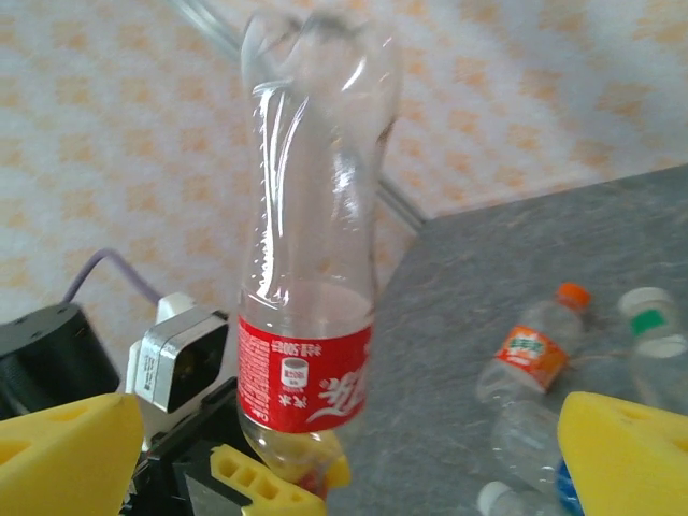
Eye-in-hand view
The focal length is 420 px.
Q: Robot, is the red-labelled bottle at column 320, row 75 under 60 millimeters from your finger tips?
A: no
Q: Robot, is the cap at column 572, row 292 under 200 millimeters from your finger tips?
A: no
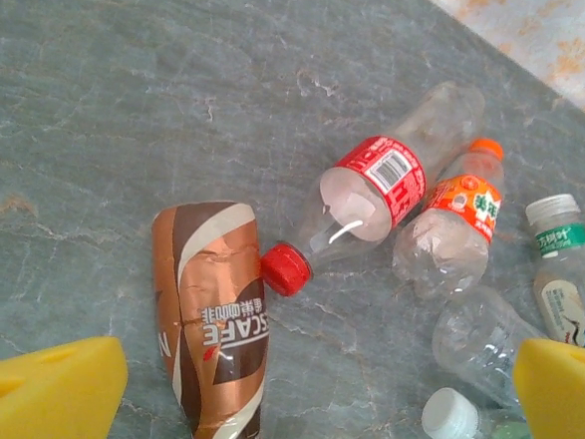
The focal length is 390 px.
Q: Robot, is the loose-looking white cap at column 556, row 205 under 170 millimeters from your finger tips?
A: no
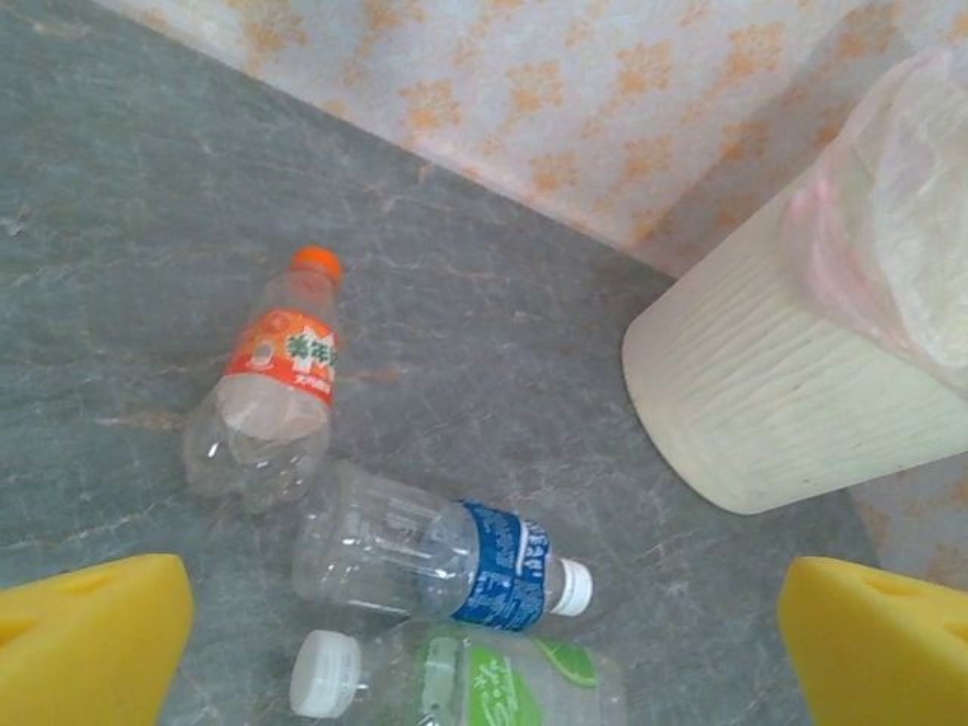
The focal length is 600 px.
Q: Robot, is the white cap at column 324, row 681 under 300 millimeters from your finger tips?
A: yes
